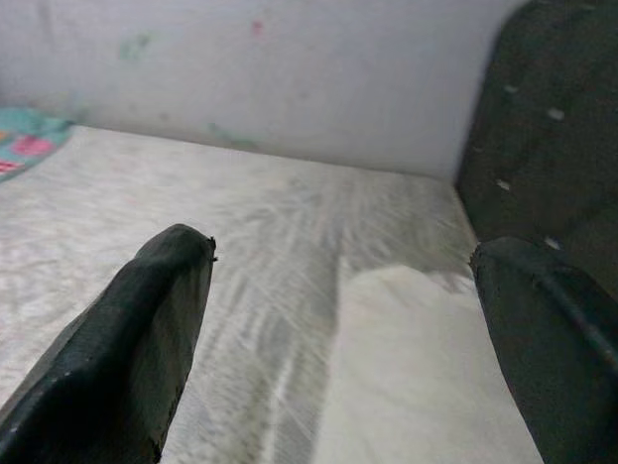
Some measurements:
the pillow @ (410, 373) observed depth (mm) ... 446
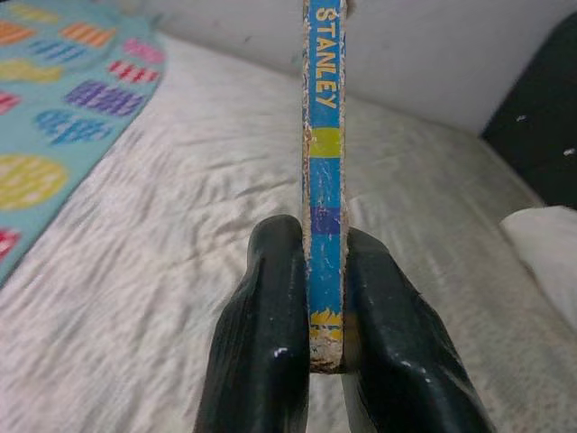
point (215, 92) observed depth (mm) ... 1018
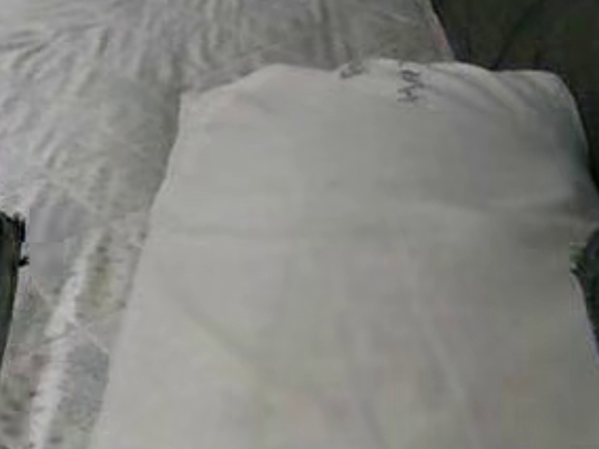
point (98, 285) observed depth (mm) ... 670
